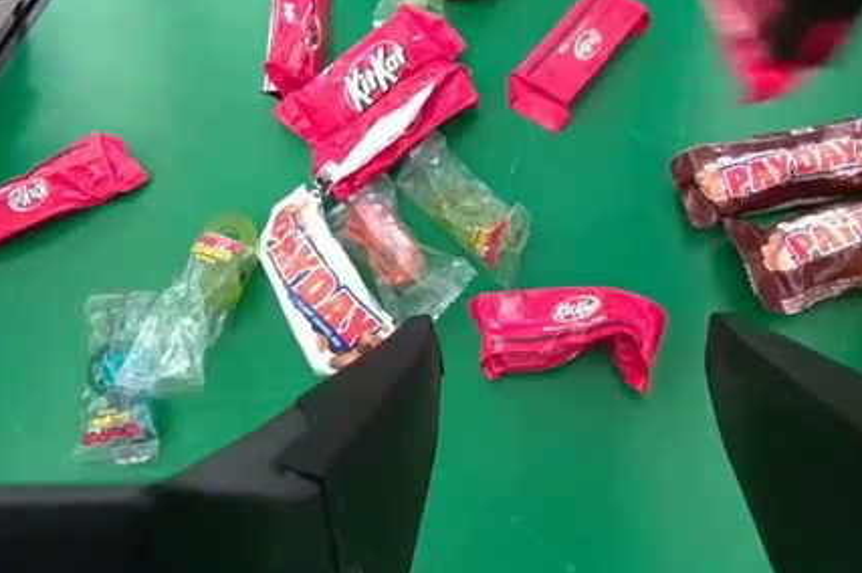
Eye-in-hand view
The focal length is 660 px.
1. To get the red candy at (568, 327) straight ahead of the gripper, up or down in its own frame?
Down.
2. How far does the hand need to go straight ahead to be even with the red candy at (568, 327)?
13.2 cm.
